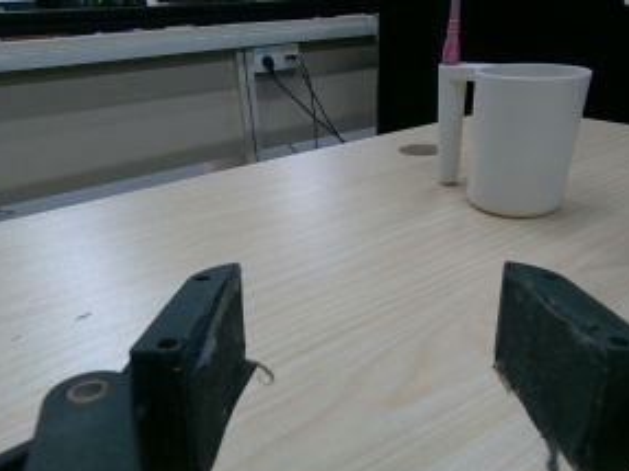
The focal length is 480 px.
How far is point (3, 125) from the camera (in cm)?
126.4
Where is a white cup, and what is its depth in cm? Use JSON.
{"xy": [531, 95], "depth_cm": 30.0}
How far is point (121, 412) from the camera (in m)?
0.062
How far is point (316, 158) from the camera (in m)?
0.511
